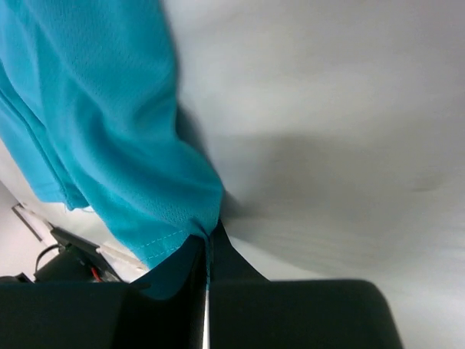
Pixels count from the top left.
Along the gripper's pointing direction, would the cloth near (104, 115) lie beyond a 8.6 mm advance?
yes
teleop check: sideways distance from claw to the cloth near (104, 115) (millimetres)? Leave out the unit. Use signs: + is left.
42
is the hem near (160, 247) more right than the gripper fingers
no
Camera distance of the hem near (160, 247) (millimetres)? Leave out the unit.
156
